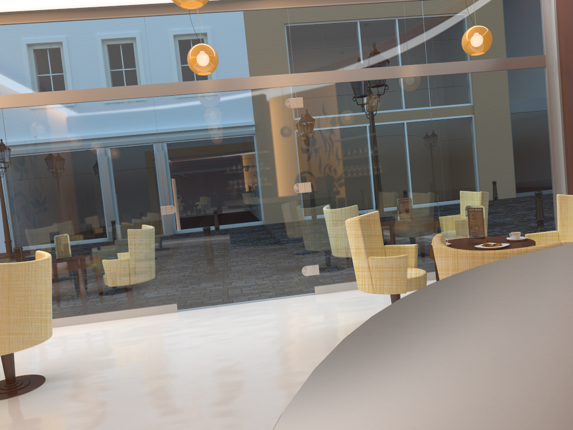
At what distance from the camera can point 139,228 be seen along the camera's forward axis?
571 centimetres

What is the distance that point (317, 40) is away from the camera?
5850 millimetres

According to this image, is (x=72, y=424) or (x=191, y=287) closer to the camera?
(x=72, y=424)

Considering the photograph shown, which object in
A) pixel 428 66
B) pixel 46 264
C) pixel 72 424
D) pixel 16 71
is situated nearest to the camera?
pixel 72 424

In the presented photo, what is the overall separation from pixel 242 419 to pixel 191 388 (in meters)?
0.69

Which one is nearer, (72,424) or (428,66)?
(72,424)

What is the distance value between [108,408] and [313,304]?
8.80 feet

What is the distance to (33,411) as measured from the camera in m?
3.37

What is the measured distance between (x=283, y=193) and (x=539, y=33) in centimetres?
377

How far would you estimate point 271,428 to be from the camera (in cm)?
282

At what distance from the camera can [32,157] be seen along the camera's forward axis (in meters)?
5.53

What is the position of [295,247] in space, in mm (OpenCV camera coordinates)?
(104, 385, 5944)

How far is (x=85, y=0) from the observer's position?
17.8 ft

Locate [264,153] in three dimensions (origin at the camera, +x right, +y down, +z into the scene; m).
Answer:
(-0.25, -0.73, 5.84)

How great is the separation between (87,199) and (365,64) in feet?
11.8

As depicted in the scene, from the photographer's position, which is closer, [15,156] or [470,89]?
[15,156]

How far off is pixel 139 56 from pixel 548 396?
5775 millimetres

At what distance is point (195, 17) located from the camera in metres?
5.67

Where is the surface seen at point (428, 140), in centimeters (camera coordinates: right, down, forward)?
(174, -91, 608)

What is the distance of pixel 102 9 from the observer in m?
5.53

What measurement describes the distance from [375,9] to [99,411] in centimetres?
512

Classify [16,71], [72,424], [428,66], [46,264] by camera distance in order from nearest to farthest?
[72,424], [46,264], [16,71], [428,66]

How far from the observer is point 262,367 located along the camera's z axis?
12.4 feet
